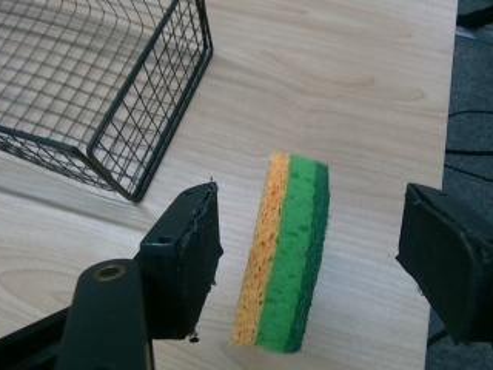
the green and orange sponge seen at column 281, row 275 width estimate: 2.5 centimeters
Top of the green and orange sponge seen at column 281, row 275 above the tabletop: 10.2 centimeters
